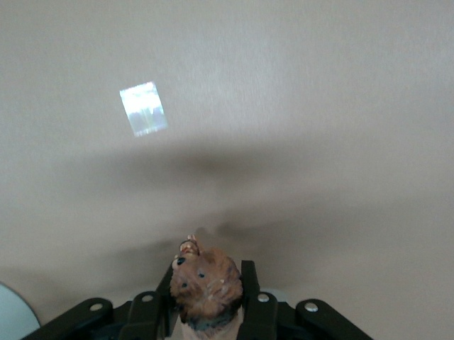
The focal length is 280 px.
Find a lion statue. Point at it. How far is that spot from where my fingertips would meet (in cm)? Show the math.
Where the fingertips would meet: pixel (211, 276), depth ~ 16.4 cm
Lion statue: pixel (206, 287), depth ~ 12.3 cm
Forward = object depth - fingertip depth = 12.3 - 16.4 = -4.1 cm
Right of the fingertips ~ 0.0 cm
Down from the fingertips ~ -1.1 cm
Distance = sqrt(forward**2 + right**2 + down**2) = sqrt((-4.1)**2 + 0.0**2 + (-1.1)**2) = 4.2 cm
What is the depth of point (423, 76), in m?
0.189
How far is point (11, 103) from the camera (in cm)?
17.6
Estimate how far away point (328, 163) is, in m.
0.195
